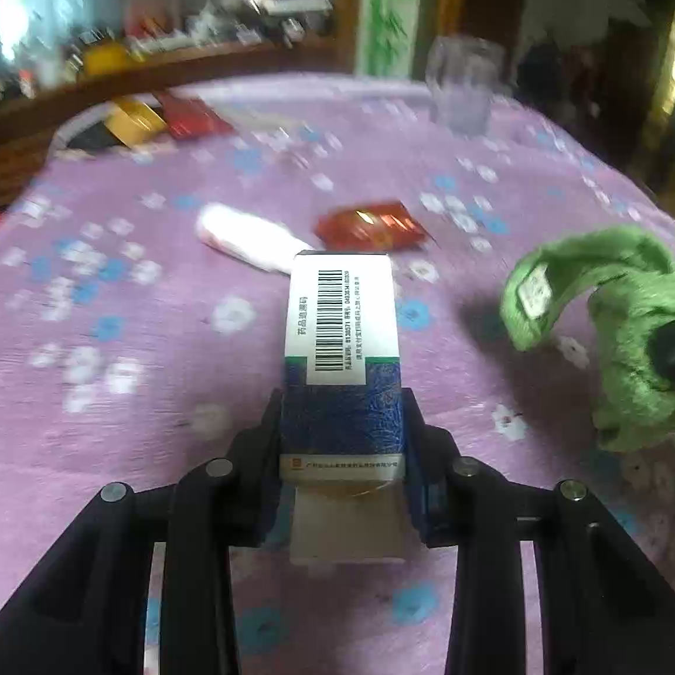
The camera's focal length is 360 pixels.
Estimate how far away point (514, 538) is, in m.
0.053
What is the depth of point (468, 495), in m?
0.069
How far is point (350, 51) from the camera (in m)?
0.709
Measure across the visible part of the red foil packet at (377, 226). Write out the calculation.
True size ≈ 7.6 cm
Edges: (314, 231), (419, 224)
Apparent size = sqrt((419 - 314)^2 + (231 - 224)^2) = 105 px
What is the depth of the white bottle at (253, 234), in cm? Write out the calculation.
True size ≈ 3.1 cm
Edges: (243, 261), (260, 217)
Apparent size = sqrt((260 - 243)^2 + (261 - 217)^2) = 47 px
Depth = focal length * true size / apparent size = 360 * 3.1 / 47 = 23.7 cm
